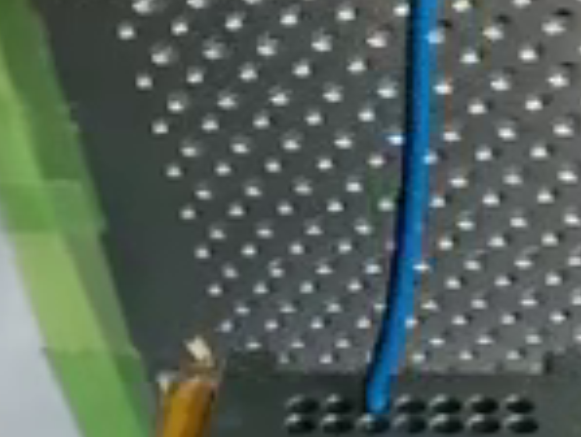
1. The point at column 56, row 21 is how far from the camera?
42.7 centimeters
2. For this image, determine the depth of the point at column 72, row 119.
45.2 centimeters
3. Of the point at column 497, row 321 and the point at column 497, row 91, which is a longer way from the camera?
the point at column 497, row 321
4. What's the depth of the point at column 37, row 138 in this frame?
46.2 centimeters
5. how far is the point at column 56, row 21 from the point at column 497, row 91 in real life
15.8 centimeters
